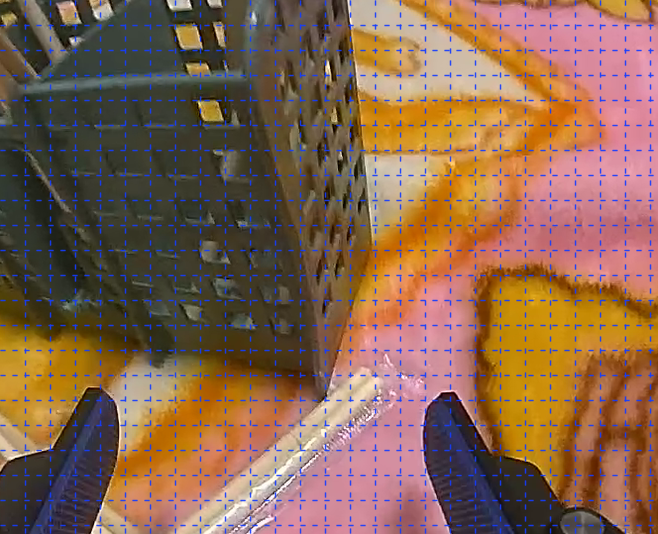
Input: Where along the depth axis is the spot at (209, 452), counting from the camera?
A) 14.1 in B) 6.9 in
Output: B
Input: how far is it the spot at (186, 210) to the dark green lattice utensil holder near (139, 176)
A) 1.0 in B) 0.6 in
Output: B
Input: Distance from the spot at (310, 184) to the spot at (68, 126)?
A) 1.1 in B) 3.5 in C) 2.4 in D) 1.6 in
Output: C
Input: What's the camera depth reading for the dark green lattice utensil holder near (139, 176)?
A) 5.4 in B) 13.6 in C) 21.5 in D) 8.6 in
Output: A
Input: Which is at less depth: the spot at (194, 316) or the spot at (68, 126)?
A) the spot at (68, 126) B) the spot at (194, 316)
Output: A
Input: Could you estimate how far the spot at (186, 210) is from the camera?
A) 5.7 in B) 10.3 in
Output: A
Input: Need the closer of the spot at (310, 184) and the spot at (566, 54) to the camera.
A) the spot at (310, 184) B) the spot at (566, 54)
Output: A
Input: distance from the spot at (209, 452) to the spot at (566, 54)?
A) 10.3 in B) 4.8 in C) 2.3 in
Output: A
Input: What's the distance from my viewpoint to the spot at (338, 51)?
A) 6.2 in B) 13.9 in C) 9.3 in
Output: A
